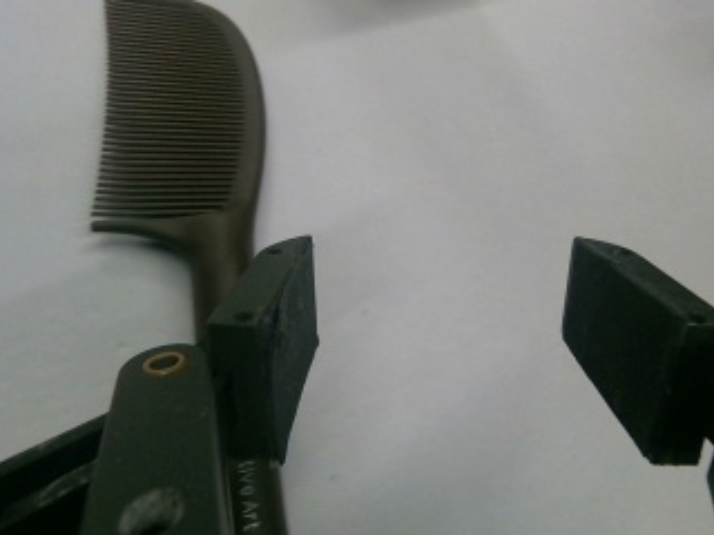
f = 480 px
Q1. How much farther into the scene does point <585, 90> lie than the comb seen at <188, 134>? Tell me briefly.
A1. Approximately 9.8 centimeters.

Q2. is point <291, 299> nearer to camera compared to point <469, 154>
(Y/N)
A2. Y.

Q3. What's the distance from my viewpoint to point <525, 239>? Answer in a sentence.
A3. It's about 20.4 centimeters away.

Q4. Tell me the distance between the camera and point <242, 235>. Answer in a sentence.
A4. I'd say 15.4 centimeters.

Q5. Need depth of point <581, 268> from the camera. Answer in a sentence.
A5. The depth is 9.7 centimeters.

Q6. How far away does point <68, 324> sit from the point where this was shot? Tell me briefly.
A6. 13.8 centimeters.

